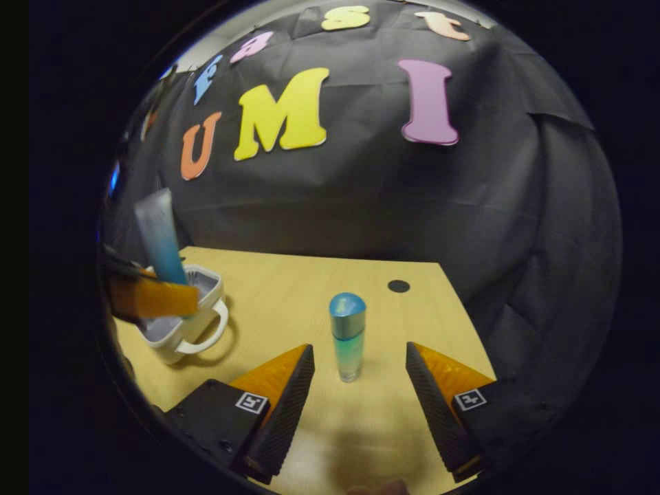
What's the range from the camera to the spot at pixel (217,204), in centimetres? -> Roughly 79.1 centimetres from the viewpoint.
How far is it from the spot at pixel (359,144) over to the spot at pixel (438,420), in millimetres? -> The distance is about 693 millimetres.
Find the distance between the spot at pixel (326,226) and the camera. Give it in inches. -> Depth: 28.8 inches.
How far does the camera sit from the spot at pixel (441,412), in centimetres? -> The depth is 5.9 centimetres.
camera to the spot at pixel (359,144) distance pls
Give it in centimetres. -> Roughly 60.2 centimetres from the viewpoint.
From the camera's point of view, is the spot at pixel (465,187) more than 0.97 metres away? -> no
